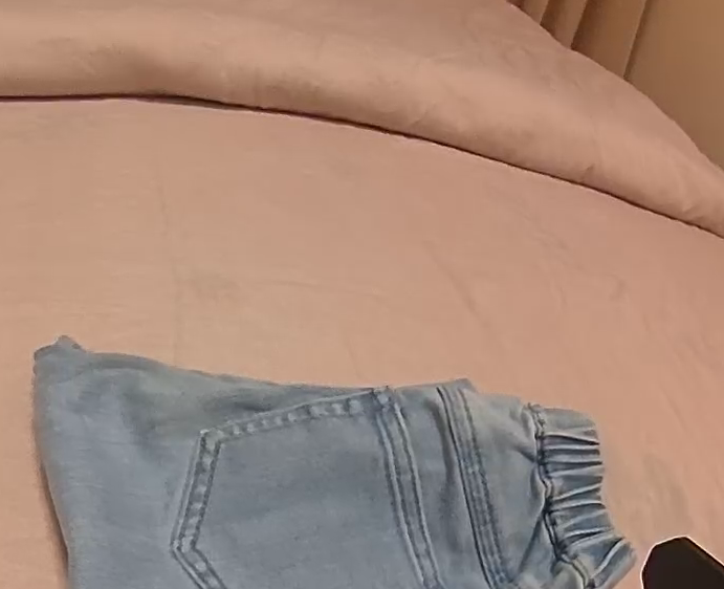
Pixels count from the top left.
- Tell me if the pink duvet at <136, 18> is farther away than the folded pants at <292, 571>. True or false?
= true
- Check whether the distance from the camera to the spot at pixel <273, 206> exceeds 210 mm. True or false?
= true
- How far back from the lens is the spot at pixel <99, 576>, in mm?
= 215
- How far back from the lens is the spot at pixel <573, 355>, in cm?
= 46.7
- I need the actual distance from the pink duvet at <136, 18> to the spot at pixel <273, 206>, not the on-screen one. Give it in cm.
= 27.0
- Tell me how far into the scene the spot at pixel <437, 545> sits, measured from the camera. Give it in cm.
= 25.9
